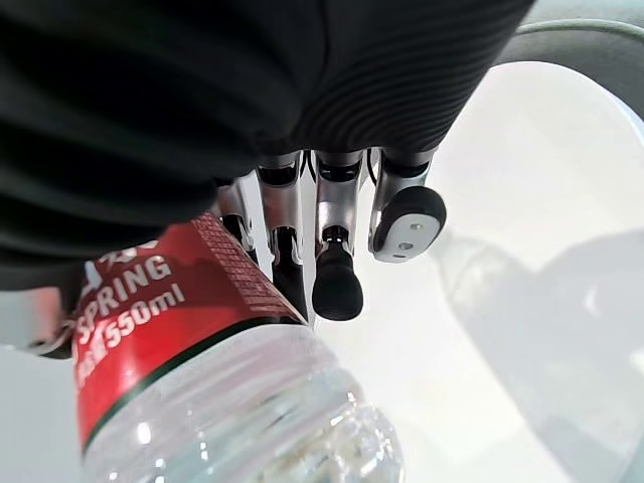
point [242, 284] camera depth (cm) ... 8.6
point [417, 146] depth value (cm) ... 8.4
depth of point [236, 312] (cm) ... 7.8
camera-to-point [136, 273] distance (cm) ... 7.7
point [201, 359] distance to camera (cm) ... 6.9
